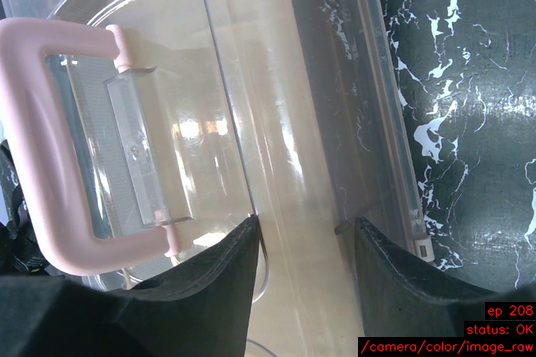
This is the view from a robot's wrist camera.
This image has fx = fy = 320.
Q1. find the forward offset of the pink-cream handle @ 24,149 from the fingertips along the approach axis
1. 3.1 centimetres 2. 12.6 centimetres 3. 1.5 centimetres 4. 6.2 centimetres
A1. 1

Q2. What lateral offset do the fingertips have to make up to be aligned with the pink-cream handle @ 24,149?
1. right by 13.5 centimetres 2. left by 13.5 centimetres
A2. 2

